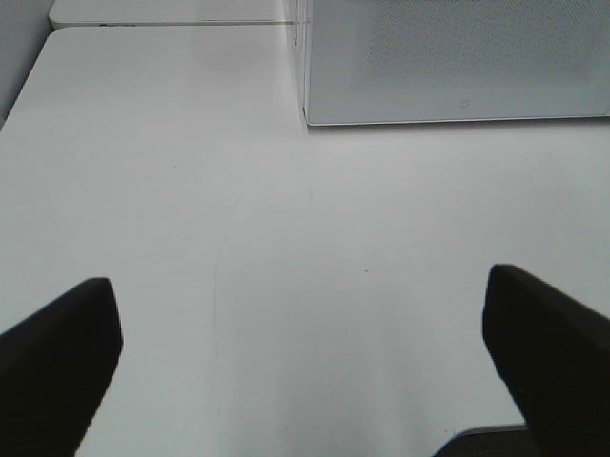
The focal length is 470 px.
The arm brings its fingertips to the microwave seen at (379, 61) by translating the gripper 3 inches to the right, 2 inches up and 16 inches forward.
